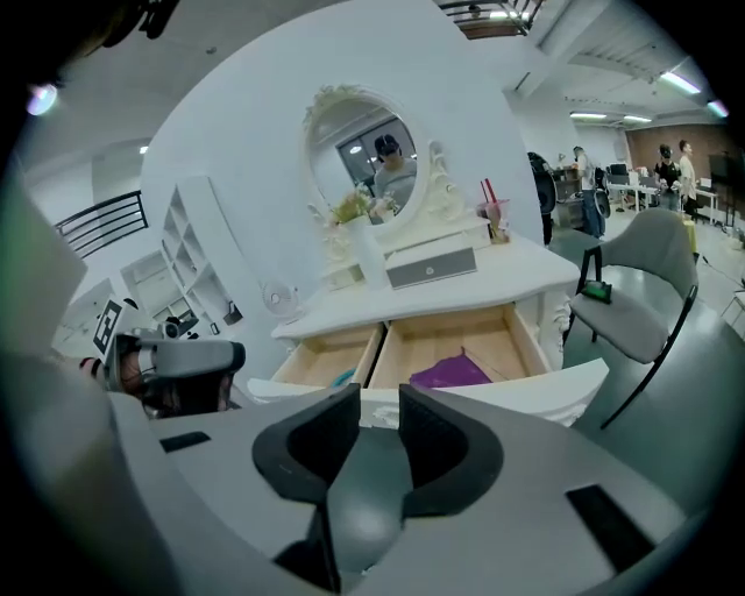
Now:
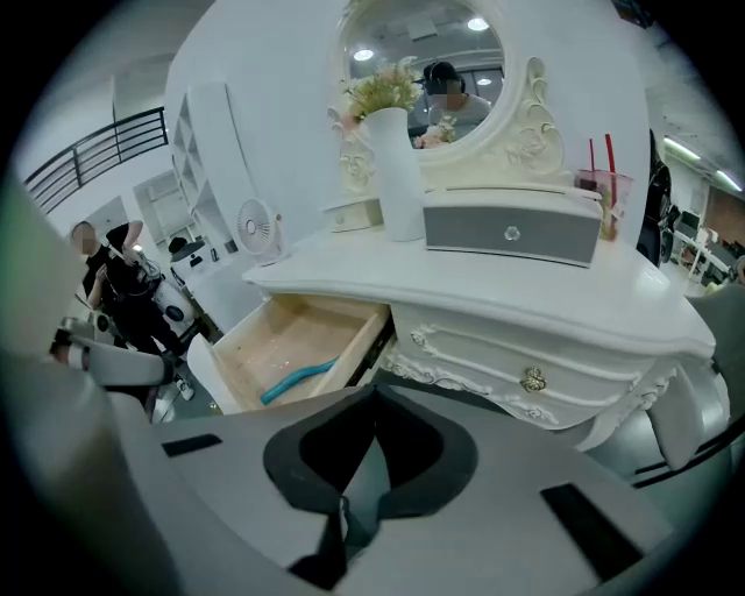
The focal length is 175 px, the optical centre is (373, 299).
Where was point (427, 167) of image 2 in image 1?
[383, 235]
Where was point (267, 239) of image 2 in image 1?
[290, 304]
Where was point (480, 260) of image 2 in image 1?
[419, 287]
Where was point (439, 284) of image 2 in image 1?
[401, 304]
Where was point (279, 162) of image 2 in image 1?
[271, 243]
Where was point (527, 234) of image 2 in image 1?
[438, 268]
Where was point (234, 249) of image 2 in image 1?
[235, 320]
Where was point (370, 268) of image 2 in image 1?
[367, 307]
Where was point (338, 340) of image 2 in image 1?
[356, 357]
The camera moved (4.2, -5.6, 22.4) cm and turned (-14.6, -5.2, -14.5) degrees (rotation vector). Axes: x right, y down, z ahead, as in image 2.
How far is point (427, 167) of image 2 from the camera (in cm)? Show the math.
In image 1: (383, 235)
Lens distortion: too large to triangulate
Depth by eye ≈ 40.5 cm
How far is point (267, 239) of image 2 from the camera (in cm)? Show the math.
In image 1: (290, 304)
Lens distortion: too large to triangulate
Depth by eye ≈ 40.7 cm
